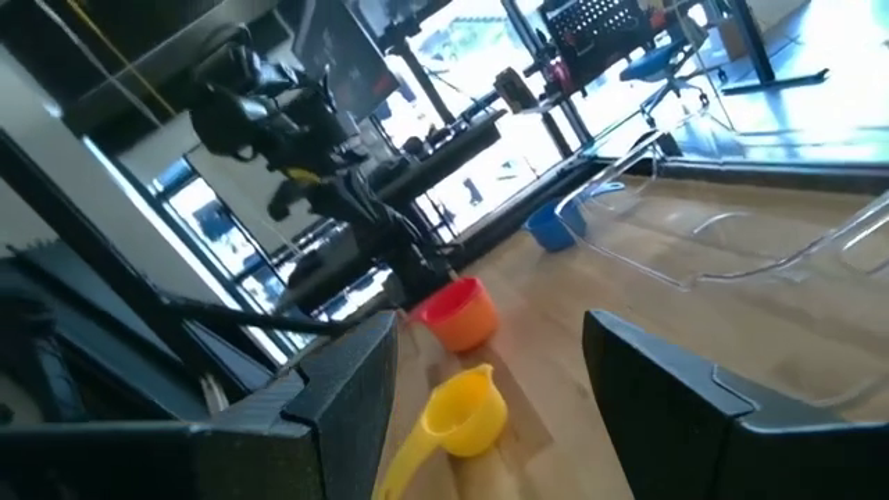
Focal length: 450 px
Prompt: width of the orange cup seen at (459,313) more than 5.8 cm?
Response: Yes

Prompt: how far and which way, in camera directions (left/right, up/down, forward/back), is the blue cup seen at (545,224) from the orange cup seen at (459,313)? Give it in centimeters.
Response: right by 12.7, up by 10.9 and forward by 14.8

